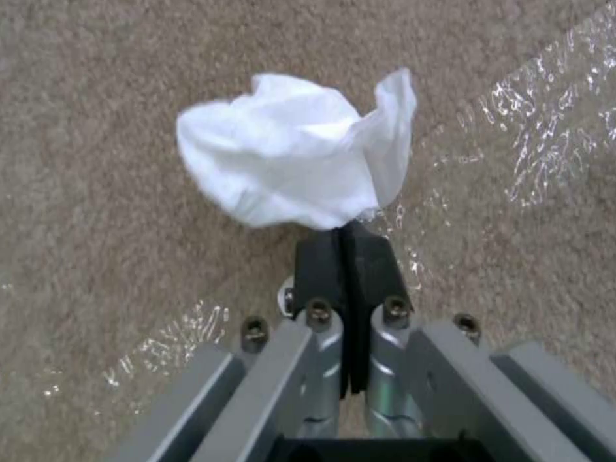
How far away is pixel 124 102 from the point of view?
12.8 centimetres

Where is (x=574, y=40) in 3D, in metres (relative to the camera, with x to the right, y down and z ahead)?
(0.108, -0.058, 0.128)

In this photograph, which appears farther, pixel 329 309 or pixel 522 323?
pixel 522 323

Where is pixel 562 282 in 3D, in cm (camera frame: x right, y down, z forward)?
(10.2, 1.6, 12.6)

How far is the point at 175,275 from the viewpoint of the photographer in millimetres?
127

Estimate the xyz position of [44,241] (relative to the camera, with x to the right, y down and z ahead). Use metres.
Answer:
(-0.107, 0.003, 0.128)

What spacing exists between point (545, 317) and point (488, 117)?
0.211 feet

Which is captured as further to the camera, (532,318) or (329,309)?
(532,318)

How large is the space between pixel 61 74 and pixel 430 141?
15.1 cm

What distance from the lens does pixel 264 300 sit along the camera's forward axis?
128 mm

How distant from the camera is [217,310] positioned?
0.127 meters

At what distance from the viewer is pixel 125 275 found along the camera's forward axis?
12.7 centimetres

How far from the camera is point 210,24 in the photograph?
0.422 feet

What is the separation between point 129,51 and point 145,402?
10.6 centimetres

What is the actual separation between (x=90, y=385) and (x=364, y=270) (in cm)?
11.4

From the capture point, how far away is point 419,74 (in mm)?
128

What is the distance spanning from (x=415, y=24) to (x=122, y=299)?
14.4cm

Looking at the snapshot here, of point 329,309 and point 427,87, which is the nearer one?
point 329,309

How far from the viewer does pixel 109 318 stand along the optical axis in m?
0.127

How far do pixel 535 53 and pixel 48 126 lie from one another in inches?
7.82

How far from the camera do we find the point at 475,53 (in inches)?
5.04
